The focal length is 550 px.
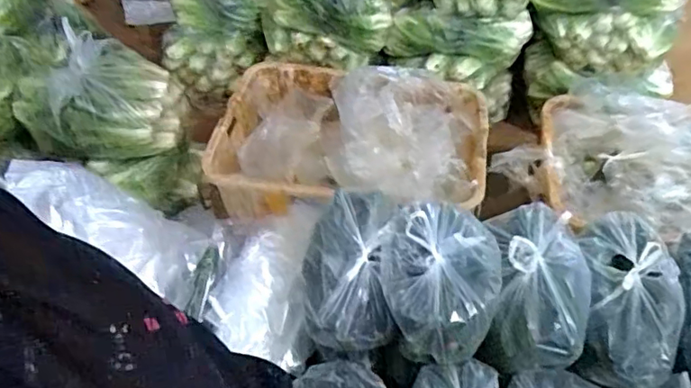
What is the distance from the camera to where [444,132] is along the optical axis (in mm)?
1355

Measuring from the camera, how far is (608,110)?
54.99 inches

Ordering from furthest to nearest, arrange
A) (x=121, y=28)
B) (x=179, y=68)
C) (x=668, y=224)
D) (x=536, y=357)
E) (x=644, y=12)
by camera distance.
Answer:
(x=121, y=28) → (x=179, y=68) → (x=644, y=12) → (x=668, y=224) → (x=536, y=357)

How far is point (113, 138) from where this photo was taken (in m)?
1.35

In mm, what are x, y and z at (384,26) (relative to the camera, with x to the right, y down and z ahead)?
(123, -533, 1727)

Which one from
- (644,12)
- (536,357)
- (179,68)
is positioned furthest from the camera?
(179,68)

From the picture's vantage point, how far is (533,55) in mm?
1912

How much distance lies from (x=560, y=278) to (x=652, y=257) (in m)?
0.17

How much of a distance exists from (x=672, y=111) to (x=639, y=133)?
0.550 feet

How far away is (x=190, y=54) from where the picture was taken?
6.098 feet

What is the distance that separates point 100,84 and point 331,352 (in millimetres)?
845

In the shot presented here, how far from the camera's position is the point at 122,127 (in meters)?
1.34

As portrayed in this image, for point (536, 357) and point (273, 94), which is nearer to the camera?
point (536, 357)

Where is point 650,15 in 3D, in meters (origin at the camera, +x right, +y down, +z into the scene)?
(0.906, -0.531, 1.583)

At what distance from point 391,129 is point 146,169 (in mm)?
645

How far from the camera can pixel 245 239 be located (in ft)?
4.20

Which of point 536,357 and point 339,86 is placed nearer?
point 536,357

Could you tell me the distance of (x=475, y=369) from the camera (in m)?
0.94

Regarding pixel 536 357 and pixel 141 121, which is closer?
pixel 536 357

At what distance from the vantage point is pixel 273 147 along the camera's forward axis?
1.52 metres

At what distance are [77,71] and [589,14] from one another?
143.0cm

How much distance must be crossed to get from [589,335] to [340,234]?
1.602ft

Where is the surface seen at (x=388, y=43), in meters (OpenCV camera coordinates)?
(0.141, -0.489, 1.764)
